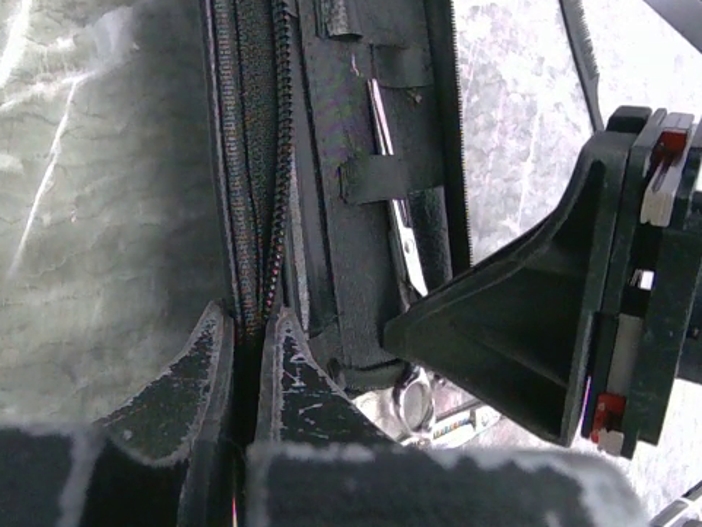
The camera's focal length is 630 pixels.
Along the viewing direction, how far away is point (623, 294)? About 20.0 cm.
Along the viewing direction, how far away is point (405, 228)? About 27.4 cm.
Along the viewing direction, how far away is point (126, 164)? About 18.7 cm.
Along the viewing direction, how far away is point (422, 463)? About 3.4 cm.
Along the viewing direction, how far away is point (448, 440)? About 31.4 cm.
